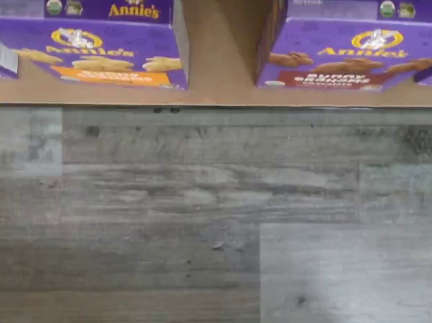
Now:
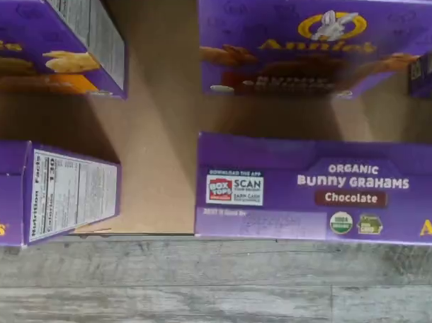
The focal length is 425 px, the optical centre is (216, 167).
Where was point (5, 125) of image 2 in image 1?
hidden
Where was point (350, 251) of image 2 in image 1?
[375, 134]
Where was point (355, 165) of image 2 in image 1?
out of view
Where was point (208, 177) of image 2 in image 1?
out of view
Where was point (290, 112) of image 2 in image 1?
hidden
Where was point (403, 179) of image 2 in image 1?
out of view
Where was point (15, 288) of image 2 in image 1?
[95, 163]
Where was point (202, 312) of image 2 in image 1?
[250, 185]
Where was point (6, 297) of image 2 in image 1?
[88, 171]
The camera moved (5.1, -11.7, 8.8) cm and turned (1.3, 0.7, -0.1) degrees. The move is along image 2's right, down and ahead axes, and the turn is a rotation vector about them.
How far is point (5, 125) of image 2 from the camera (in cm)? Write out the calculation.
In image 1: hidden, so can't triangulate
Estimated depth ≈ 37.9 cm
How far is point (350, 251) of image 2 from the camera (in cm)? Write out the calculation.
In image 1: (375, 134)
Lens distortion: small
Corrected for the turn = (375, 134) rotated by (-1.3, -0.7, 0.1) degrees = (369, 144)
Shift in y = 144 - 251 = -107 px
Pixels from centre = 144 - 167 = -23 px
Depth = (focal length * move down - pixels from centre * move ahead) / shift = (425 * (-11.7) - (-23) * 8.8) / (-107) = (-4972.5 - (-202.4)) / (-107) = -4770.1 / (-107) = 44.6 cm
